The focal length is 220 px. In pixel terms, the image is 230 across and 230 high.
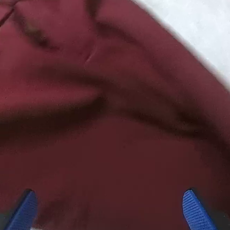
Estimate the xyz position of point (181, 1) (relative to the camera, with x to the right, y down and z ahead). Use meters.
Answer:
(0.155, -0.267, 0.443)

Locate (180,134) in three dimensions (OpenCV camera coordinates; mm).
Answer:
(78, 23, 251)

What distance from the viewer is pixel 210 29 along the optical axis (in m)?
0.422

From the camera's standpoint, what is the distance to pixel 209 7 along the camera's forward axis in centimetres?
48.0

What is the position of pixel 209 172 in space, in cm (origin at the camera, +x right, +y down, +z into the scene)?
(11.3, 6.7, 23.4)

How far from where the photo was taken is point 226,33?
44.3 centimetres

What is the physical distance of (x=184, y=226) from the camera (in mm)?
212

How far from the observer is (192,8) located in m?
0.445

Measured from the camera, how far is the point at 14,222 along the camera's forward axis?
0.076 m

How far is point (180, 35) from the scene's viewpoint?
0.373 m

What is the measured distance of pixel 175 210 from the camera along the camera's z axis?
0.702 ft

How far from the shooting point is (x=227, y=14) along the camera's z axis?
0.497m
